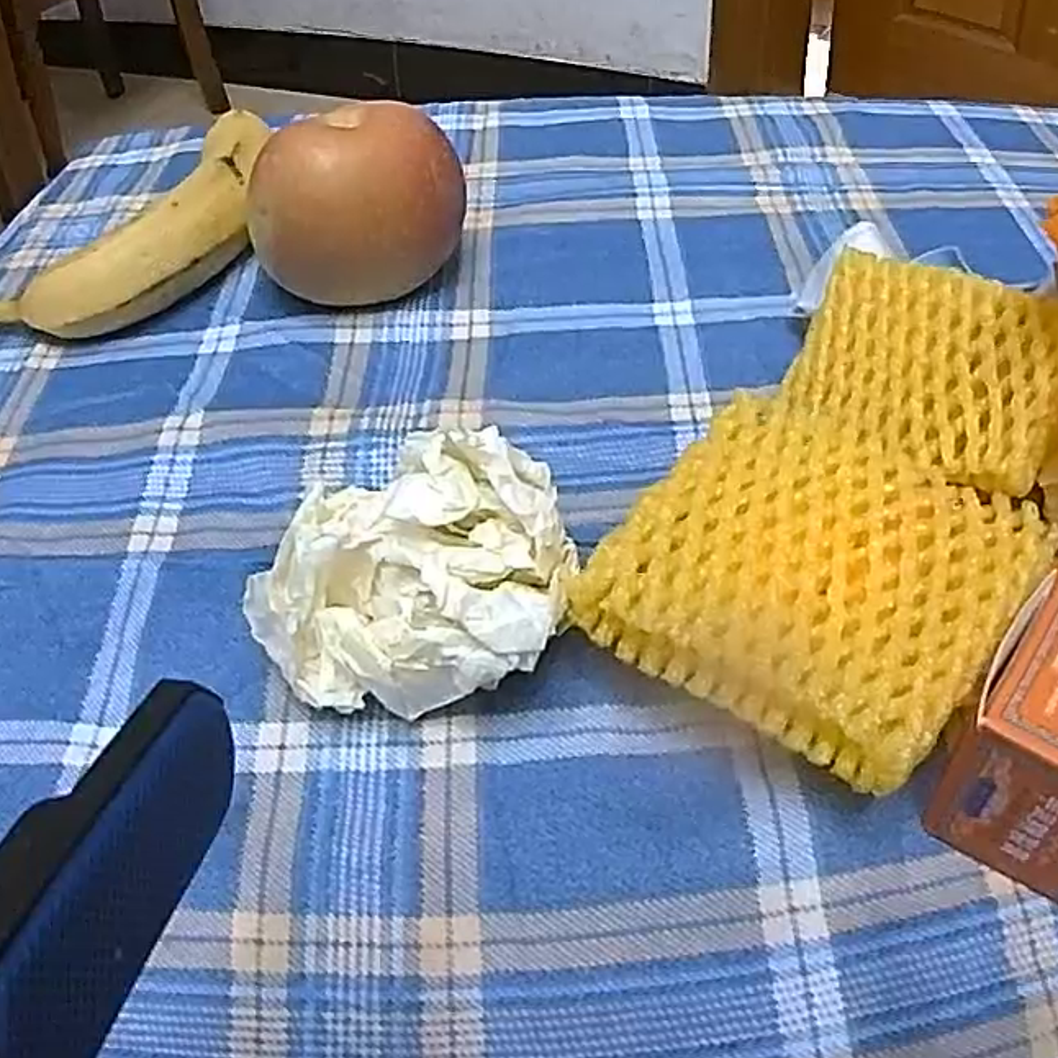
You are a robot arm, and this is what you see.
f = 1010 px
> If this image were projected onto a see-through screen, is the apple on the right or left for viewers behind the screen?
right
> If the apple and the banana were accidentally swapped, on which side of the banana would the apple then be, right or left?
left
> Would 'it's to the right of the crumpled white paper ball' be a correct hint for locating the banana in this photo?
no
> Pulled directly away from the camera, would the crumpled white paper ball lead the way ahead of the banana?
no
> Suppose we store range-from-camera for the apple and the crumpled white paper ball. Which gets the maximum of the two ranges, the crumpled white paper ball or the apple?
the apple
